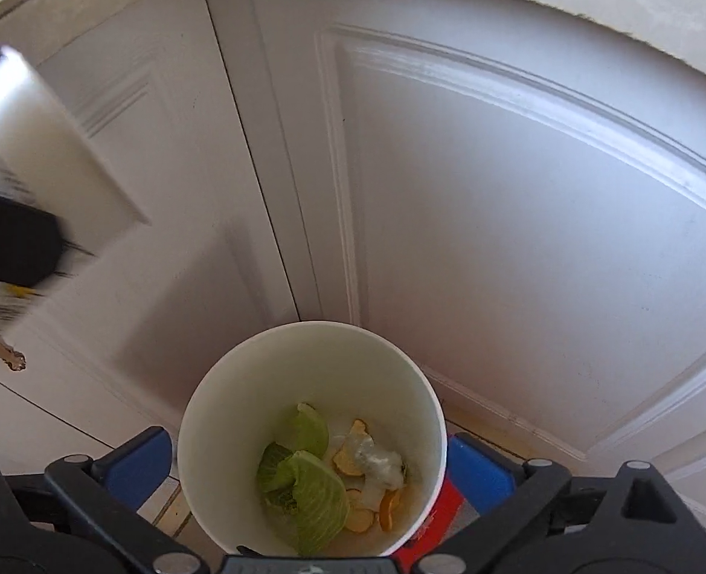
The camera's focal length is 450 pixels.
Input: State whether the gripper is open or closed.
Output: The gripper is open, with its fingers spread apart on either side of the bin.
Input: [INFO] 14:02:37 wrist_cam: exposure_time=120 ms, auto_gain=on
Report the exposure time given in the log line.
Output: 120 ms
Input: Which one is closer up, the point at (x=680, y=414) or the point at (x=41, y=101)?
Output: The point at (x=41, y=101) is closer.
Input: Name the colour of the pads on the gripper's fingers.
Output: Blue
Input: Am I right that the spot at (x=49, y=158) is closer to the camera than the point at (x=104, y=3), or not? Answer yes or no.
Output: Yes.
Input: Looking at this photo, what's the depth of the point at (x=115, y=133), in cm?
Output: 34.2 centimetres, roughly.
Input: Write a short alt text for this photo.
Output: A robot gripper is positioned around a white bin holding green leaves and other scraps, in front of white panelled cabinet doors.
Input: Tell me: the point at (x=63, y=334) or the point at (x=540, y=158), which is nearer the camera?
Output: The point at (x=540, y=158) is nearer.
